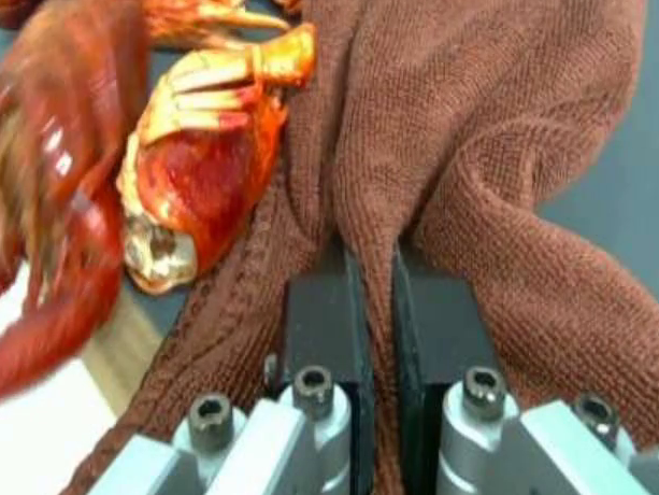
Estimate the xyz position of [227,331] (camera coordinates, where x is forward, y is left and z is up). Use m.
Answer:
(0.128, 0.025, -0.016)

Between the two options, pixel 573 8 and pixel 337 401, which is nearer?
pixel 337 401

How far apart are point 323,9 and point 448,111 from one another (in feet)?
0.17

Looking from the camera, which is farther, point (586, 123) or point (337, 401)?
point (586, 123)

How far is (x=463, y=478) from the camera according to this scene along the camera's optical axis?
0.09m

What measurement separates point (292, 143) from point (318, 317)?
0.06 meters

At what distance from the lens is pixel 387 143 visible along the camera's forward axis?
0.14 m

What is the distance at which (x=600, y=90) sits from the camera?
151mm

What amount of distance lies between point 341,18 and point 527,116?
62 millimetres

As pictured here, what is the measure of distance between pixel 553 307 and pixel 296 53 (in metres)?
0.09

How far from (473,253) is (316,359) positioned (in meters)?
0.05

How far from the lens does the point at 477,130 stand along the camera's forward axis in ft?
0.47

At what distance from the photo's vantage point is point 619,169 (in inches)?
7.15

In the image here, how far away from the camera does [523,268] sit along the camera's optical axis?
0.407 feet

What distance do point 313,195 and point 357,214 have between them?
0.057 ft

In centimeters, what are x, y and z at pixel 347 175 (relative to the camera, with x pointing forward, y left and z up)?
(13.5, -0.5, 1.4)

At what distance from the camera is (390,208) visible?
132 millimetres

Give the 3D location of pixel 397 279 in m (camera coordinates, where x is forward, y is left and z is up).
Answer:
(0.118, -0.015, -0.005)

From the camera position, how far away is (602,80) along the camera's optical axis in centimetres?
15.1

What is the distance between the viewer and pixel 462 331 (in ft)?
0.33
